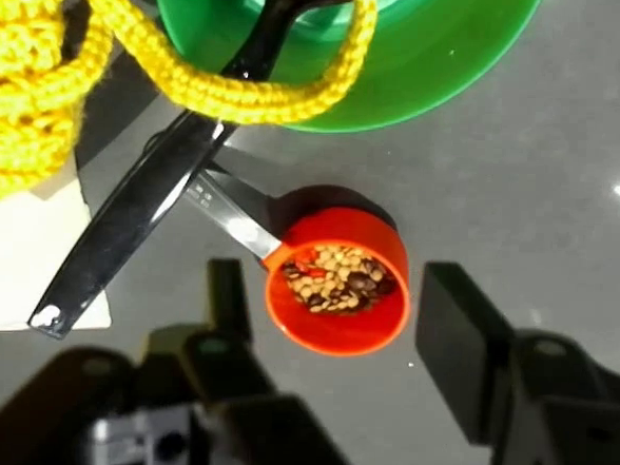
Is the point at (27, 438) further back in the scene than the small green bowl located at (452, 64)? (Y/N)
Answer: N
